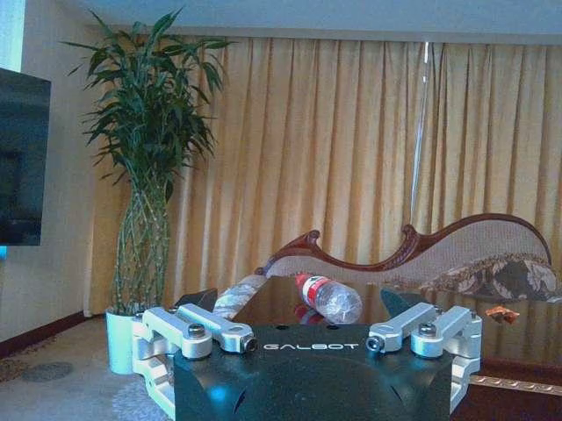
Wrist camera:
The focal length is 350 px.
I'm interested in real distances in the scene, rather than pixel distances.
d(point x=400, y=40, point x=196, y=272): 2.3 metres
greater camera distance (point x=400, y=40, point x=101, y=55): Point x=400, y=40
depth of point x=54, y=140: 2.3 metres
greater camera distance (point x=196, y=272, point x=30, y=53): Point x=196, y=272
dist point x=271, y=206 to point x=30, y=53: 1.8 metres
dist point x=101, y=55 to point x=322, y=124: 1.5 metres
